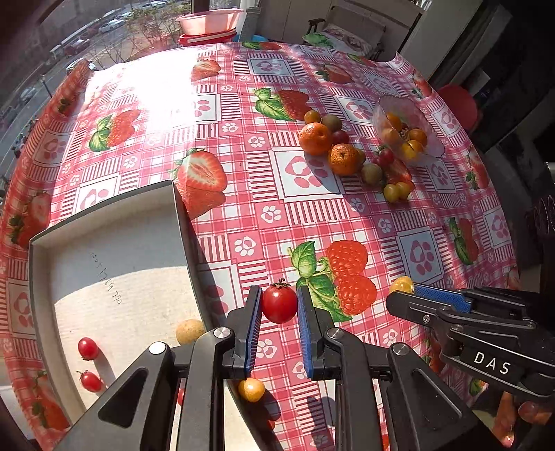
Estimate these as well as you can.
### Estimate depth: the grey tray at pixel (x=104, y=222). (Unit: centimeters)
roughly 15.7 centimeters

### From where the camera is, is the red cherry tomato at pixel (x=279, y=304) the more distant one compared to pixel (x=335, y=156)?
no

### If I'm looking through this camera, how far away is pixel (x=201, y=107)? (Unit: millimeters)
roughly 231 millimeters

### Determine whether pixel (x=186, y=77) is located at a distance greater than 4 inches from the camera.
yes

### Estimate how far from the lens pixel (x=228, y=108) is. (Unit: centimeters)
roughly 23.8 centimeters

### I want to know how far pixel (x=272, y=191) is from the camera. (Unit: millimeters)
roughly 210 millimeters

